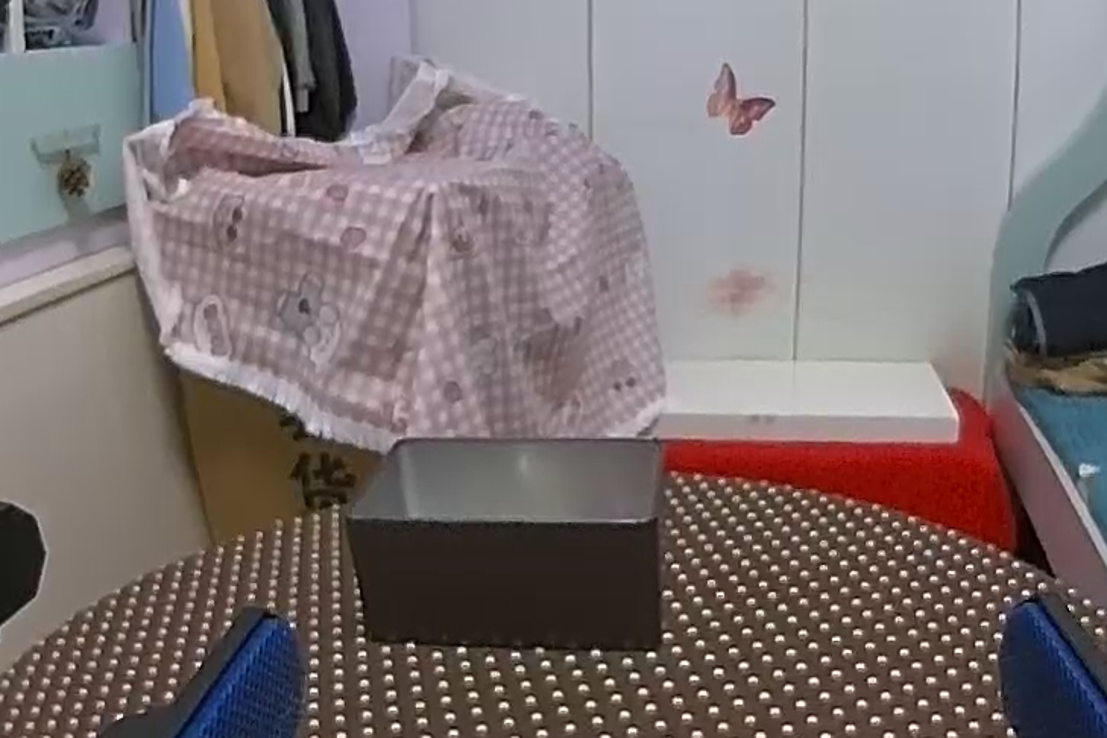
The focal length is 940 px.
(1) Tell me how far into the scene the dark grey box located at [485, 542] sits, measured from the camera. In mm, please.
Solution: about 410mm
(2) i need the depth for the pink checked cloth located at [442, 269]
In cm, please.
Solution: about 106.2cm
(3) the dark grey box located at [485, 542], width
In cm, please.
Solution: about 14.2cm
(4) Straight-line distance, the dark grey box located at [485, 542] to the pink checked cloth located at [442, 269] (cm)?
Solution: about 69.9cm
